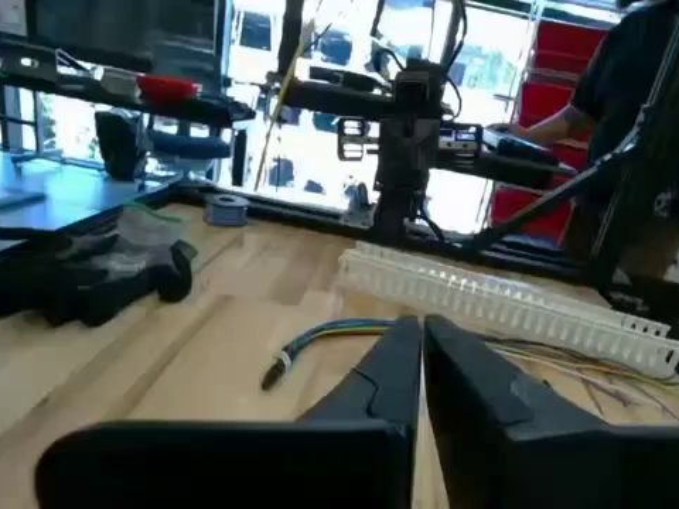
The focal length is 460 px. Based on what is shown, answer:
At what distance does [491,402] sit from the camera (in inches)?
2.47

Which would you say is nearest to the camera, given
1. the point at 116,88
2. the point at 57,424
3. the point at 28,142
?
the point at 57,424

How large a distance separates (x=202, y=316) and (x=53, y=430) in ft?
0.58

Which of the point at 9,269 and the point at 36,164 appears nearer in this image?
the point at 9,269

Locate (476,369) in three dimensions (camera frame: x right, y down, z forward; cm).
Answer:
(2.3, 1.9, 7.4)

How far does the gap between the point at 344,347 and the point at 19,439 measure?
0.852 feet

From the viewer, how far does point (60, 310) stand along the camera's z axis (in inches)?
16.46

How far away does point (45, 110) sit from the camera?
12.687 ft

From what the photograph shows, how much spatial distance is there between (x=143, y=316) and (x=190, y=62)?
11.240 feet

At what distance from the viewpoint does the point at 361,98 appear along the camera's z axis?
1.13 m

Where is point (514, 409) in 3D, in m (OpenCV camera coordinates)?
(0.024, 0.021, 0.060)

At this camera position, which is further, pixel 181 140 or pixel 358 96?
pixel 181 140

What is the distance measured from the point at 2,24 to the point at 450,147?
3.96 metres

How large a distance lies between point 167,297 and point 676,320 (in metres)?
0.81

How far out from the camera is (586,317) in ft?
1.64

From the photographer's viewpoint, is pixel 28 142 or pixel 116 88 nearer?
pixel 116 88

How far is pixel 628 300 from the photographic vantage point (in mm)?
769

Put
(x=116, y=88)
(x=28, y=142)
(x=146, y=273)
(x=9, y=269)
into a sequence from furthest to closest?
(x=28, y=142) → (x=116, y=88) → (x=146, y=273) → (x=9, y=269)

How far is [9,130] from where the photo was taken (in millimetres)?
3952

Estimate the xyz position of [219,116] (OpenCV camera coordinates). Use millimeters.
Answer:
(-563, -655, 2228)

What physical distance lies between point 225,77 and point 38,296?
131.96 inches

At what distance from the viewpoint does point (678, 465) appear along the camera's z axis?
32 mm

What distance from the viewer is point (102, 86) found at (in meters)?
2.29
